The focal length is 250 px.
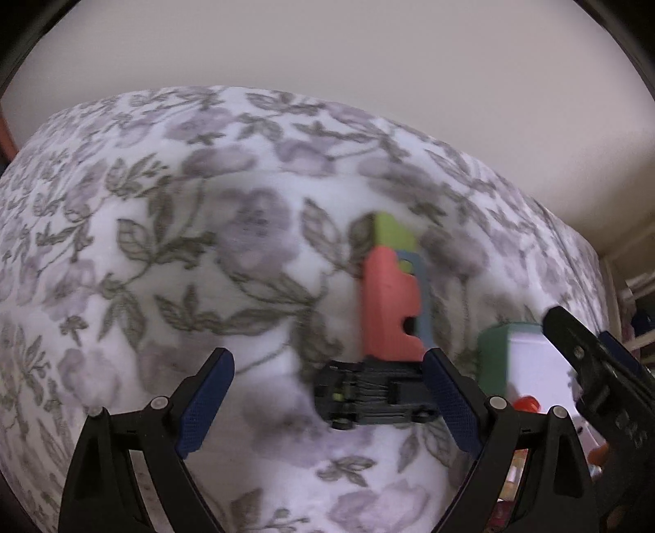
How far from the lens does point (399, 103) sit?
0.769ft

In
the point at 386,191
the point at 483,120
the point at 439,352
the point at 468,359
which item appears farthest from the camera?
the point at 483,120

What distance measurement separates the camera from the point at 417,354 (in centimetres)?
12.8

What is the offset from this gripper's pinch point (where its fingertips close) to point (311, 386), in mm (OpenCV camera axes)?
(-8, 23, 1)

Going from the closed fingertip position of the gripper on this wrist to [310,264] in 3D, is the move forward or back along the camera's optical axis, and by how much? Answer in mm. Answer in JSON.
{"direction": "forward", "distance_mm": 28}

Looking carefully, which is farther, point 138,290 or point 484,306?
point 484,306

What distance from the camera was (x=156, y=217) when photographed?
15.3 cm

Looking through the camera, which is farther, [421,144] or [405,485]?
[421,144]

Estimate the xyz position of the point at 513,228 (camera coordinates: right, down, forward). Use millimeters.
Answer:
(205, -58, 215)

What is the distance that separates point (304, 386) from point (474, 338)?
0.12m

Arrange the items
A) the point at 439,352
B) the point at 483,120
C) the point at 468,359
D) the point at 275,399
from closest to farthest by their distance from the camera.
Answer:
the point at 439,352 → the point at 275,399 → the point at 468,359 → the point at 483,120

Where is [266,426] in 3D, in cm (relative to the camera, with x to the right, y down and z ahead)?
(-3.3, 7.9, 11.9)

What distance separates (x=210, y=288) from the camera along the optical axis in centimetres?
14.2

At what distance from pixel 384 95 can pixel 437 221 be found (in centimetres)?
17.4

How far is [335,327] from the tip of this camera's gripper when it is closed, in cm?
1.9

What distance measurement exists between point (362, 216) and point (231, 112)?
7.31 inches

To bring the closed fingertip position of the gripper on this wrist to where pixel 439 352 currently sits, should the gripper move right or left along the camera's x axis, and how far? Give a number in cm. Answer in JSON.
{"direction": "right", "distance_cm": 5.1}

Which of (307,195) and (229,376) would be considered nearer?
(229,376)

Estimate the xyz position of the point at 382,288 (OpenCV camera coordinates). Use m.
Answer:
(0.032, 0.003, 0.140)

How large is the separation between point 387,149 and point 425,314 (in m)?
0.17

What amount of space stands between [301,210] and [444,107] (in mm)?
226

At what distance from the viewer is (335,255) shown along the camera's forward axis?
0.537 ft

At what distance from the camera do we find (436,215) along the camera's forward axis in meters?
0.19

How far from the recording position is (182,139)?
7.32 inches

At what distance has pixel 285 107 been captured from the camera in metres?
0.22

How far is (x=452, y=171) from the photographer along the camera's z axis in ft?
0.74

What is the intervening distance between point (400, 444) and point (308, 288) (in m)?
0.11
